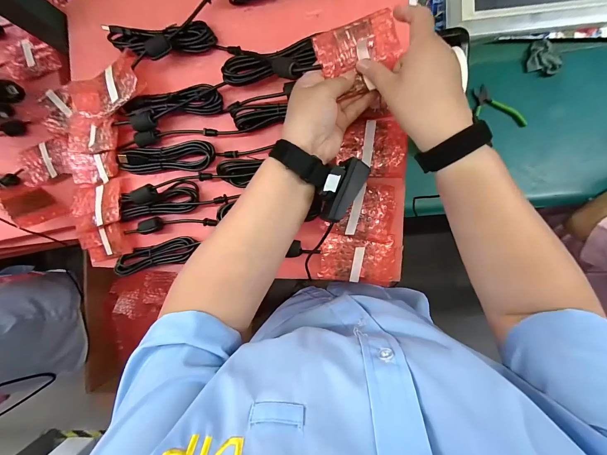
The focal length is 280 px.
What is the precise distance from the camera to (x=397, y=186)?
378 millimetres

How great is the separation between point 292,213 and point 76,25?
45.8 centimetres

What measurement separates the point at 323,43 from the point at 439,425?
35.2cm

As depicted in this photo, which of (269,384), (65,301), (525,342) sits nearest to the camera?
(269,384)

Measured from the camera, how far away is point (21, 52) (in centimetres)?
51.2

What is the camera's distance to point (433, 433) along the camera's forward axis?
0.173 meters

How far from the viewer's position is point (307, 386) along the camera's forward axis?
19.8 centimetres

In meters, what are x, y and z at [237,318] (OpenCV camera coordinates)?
(-0.069, 0.096, 0.296)

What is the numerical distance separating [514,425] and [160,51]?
50.9cm

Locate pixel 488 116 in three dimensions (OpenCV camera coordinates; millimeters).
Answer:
(379, -228, 576)

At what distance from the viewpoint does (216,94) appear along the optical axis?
0.383 metres

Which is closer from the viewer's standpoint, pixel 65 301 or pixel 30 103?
pixel 30 103

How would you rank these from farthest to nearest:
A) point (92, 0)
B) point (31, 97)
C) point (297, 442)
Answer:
point (31, 97) → point (92, 0) → point (297, 442)

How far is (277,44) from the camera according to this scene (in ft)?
1.270

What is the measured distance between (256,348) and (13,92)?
617 millimetres

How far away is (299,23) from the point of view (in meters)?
0.382

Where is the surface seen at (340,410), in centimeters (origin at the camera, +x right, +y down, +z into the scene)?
(2.5, 12.0, 18.5)

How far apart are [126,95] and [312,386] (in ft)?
1.382

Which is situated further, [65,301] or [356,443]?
[65,301]

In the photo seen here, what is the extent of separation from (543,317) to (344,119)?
0.280 meters

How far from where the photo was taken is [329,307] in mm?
362

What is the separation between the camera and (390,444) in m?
0.170

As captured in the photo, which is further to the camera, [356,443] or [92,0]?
[92,0]
